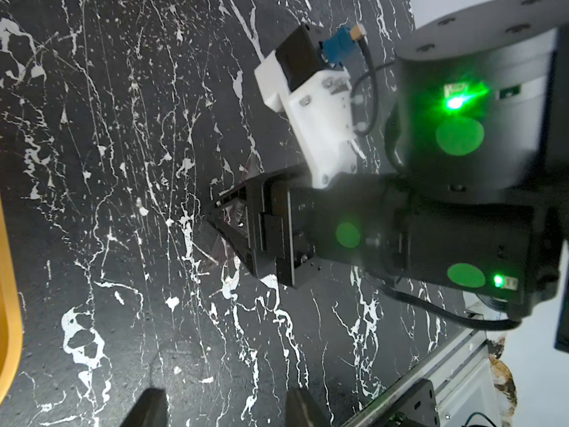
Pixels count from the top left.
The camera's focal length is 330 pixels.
The spot at <114, 153> has a depth from the camera of twenty-three centimetres.
From the viewpoint of this photo, the spot at <221, 324> is twenty-eight centimetres away.
The spot at <501, 147> lies at a distance from the spot at <446, 117> of about two centimetres.
